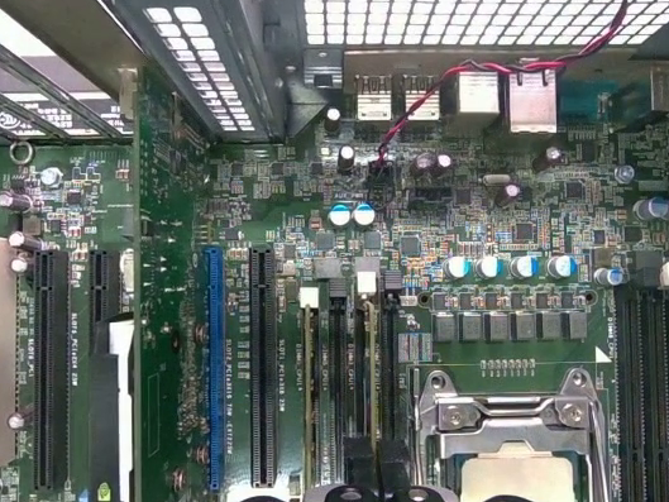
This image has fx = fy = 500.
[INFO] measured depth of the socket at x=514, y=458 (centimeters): 18.6
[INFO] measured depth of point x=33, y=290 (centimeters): 19.6
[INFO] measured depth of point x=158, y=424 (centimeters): 13.5
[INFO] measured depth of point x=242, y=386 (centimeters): 19.4
